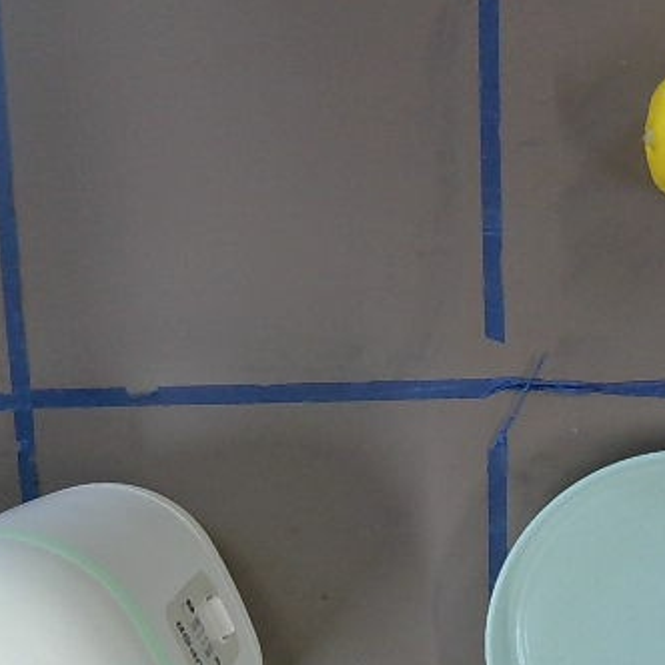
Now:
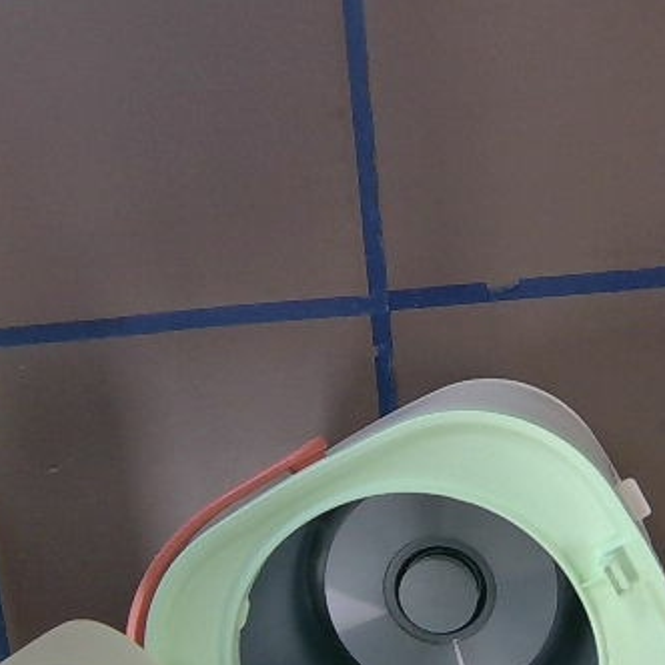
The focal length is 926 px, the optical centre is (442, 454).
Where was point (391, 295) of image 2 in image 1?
[34, 393]
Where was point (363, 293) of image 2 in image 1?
[6, 390]
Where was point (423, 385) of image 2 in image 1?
[60, 482]
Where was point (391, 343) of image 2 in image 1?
[33, 439]
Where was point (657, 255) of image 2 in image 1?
[286, 373]
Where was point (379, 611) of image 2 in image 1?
out of view
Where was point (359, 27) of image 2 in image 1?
[4, 140]
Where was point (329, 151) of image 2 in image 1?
out of view
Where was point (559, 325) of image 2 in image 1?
[195, 432]
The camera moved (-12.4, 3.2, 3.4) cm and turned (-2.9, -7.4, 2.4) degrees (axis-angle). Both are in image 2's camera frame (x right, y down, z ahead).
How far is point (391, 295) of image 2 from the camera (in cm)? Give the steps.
In image 1: (34, 393)
Lens distortion: small
With the camera's turn undone = (34, 393) rotated by (2.9, 7.4, -2.4) degrees = (165, 364)
Parallax in x = 165 - 391 = -226 px
Pixels from centre = 165 - 442 = -277 px
Depth = (focal length * move right - pixels from centre * move ahead) / parallax = (926 * (-12.4) - (-277) * 3.4) / (-226) = (-11482.4 - (-941.8)) / (-226) = -10540.6 / (-226) = 46.6 cm
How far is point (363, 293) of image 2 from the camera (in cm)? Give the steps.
In image 1: (6, 390)
Lens distortion: small
With the camera's turn undone = (6, 390) rotated by (2.9, 7.4, -2.4) degrees = (140, 362)
Parallax in x = 140 - 363 = -223 px
Pixels from centre = 140 - 442 = -302 px
Depth = (focal length * move right - pixels from centre * move ahead) / parallax = (926 * (-12.4) - (-302) * 3.4) / (-223) = (-11482.4 - (-1026.8)) / (-223) = -10455.6 / (-223) = 46.9 cm
